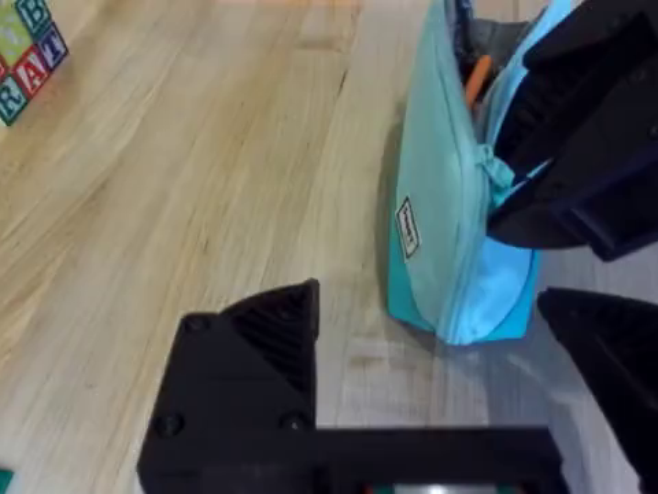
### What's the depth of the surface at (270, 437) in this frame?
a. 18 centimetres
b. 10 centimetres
b

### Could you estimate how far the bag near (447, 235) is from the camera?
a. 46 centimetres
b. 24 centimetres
b

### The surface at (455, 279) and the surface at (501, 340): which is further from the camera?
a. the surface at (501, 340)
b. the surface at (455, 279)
a

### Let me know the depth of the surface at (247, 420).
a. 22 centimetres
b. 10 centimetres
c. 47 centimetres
b

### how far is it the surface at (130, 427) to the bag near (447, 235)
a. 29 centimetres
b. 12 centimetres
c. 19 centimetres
c

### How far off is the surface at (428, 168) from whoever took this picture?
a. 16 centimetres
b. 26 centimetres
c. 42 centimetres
b

